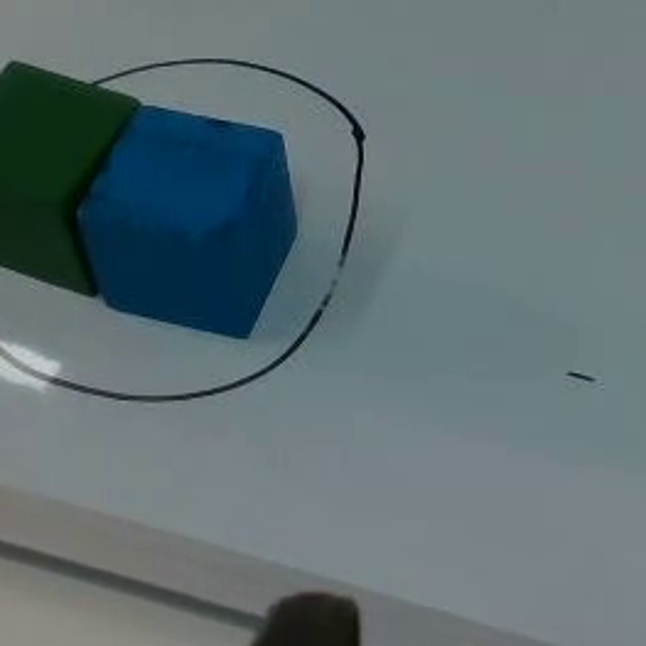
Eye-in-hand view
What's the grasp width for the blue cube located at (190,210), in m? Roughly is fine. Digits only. 0.07
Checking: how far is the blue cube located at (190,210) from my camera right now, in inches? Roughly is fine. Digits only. 18
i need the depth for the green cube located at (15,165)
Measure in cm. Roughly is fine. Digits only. 47
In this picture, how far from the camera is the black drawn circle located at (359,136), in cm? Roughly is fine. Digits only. 55
